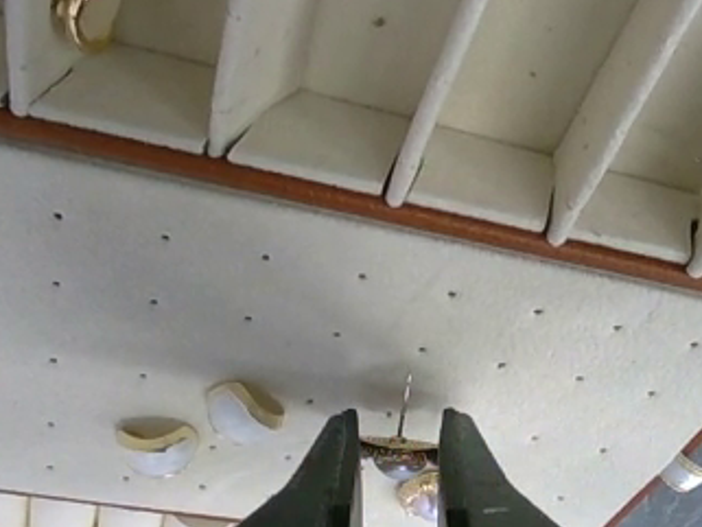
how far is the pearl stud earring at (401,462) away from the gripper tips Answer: 0.5 in
